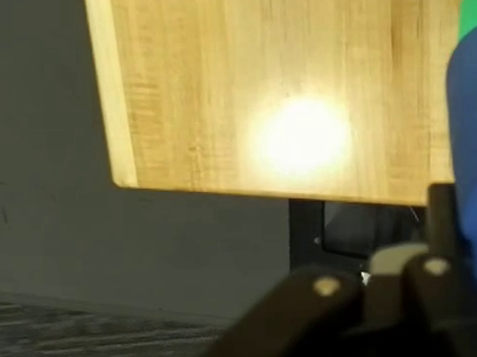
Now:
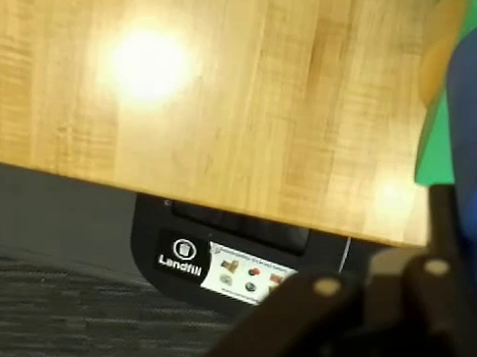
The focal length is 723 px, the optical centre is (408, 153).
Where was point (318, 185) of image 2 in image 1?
[421, 161]
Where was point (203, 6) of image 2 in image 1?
[289, 13]
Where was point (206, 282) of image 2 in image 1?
hidden
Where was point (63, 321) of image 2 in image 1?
out of view
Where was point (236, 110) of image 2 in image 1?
[333, 104]
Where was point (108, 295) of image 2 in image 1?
hidden
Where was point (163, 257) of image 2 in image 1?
hidden
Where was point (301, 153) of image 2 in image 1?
[398, 134]
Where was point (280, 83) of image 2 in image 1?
[368, 70]
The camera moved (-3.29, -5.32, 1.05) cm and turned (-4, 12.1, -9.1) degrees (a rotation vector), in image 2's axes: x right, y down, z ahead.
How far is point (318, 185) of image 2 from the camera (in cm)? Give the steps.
In image 1: (421, 161)
Lens distortion: small
Without the rotation = (421, 161) rotated by (4, -12.1, 9.1) degrees = (270, 100)
Parallax in y = 100 - 185 = -85 px
Pixels from centre = 100 - 153 = -53 px
Depth = (focal length × move down - pixels from centre × move ahead) / parallax = (723 × (-5.32) - (-53) × 1.05) / (-85) = (-3846.36 - (-55.65)) / (-85) = -3790.71 / (-85) = 44.6 cm
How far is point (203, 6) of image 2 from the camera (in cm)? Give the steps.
In image 1: (289, 13)
Lens distortion: small
Without the rotation = (289, 13) rotated by (4, -12.1, 9.1) degrees = (151, -81)
Parallax in y = -81 - 6 = -87 px
Pixels from centre = -81 - 153 = -234 px
Depth = (focal length × move down - pixels from centre × move ahead) / parallax = (723 × (-5.32) - (-234) × 1.05) / (-87) = (-3846.36 - (-245.7)) / (-87) = -3600.66 / (-87) = 41.4 cm
